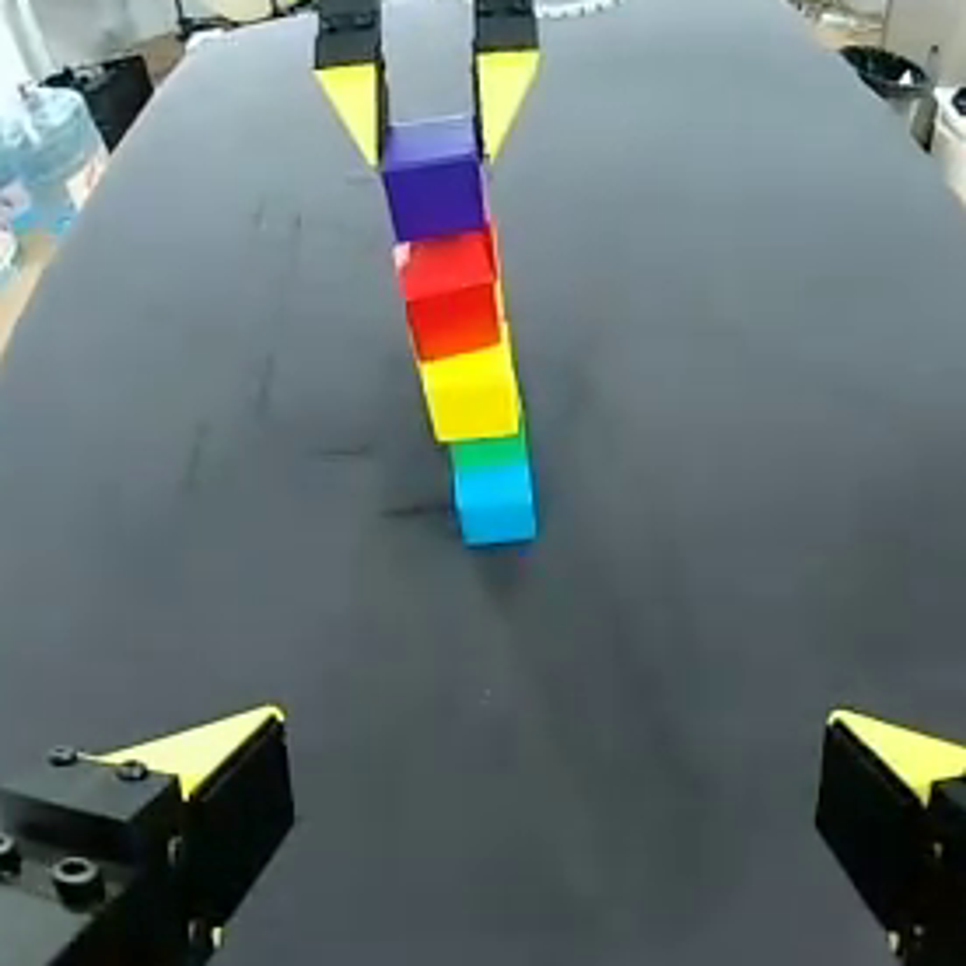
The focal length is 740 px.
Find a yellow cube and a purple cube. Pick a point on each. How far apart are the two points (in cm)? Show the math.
Yellow cube: at (467, 386), depth ≈ 24.9 cm
Purple cube: at (435, 190), depth ≈ 22.0 cm
Offset in the image plane ≈ 6.1 cm
Depth offset = 24.9 − 22.0 = 2.9 cm
Total distance = √(offset in the image plane² + depth offset²) = √(6.1² + 2.9²) = 6.8 cm
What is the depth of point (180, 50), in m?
2.521
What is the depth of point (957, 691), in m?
0.262
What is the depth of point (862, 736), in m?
0.092
